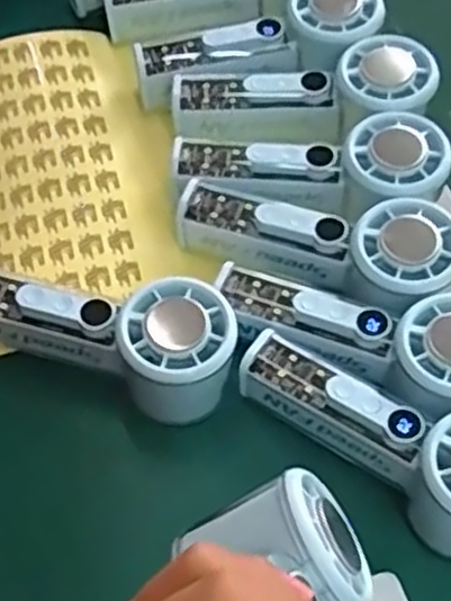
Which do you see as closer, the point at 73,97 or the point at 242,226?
the point at 242,226

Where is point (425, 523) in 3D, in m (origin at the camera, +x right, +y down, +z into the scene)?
(0.098, 0.110, 0.389)

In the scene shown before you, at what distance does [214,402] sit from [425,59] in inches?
9.20

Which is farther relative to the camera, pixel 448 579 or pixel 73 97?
pixel 73 97

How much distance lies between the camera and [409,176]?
44.3 cm

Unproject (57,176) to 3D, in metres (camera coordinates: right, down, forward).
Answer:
(-0.099, -0.073, 0.486)

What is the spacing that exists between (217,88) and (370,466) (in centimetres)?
25.0

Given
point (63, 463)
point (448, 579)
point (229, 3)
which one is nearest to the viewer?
point (448, 579)

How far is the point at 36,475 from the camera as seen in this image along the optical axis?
16.61 inches

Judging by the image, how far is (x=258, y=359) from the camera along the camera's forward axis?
15.99 inches

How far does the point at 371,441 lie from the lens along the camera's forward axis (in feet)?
1.271

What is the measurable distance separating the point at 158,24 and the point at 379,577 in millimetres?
376

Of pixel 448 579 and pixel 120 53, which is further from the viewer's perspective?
pixel 120 53

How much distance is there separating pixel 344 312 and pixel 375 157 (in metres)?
0.094

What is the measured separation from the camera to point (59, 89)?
0.518 meters

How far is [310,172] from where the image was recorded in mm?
462

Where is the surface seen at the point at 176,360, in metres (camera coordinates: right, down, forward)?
(-0.023, 0.029, 0.380)

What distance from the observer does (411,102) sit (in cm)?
47.3

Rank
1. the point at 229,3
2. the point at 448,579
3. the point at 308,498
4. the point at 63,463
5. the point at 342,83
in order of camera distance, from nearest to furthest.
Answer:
1. the point at 308,498
2. the point at 448,579
3. the point at 63,463
4. the point at 342,83
5. the point at 229,3

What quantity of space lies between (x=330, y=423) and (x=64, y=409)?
14.4 centimetres

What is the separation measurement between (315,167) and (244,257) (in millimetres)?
64

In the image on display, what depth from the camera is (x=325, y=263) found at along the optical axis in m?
0.440

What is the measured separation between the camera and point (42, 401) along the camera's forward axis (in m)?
0.433
